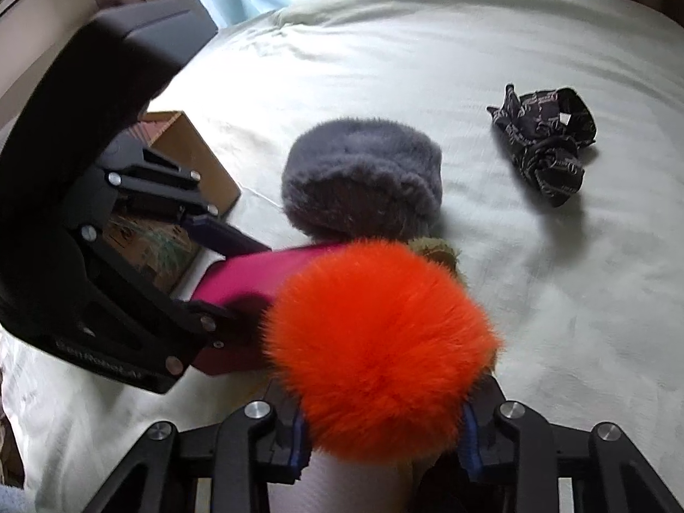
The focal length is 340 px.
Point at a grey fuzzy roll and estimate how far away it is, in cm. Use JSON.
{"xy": [357, 178], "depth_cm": 14.7}
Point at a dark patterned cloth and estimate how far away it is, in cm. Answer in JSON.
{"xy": [545, 126], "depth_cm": 17.7}
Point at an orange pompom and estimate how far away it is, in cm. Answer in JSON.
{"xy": [381, 346], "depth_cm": 8.0}
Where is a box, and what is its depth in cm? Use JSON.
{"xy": [160, 250], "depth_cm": 21.7}
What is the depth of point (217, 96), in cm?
43.5
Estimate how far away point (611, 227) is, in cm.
16.3
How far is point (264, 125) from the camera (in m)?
0.327
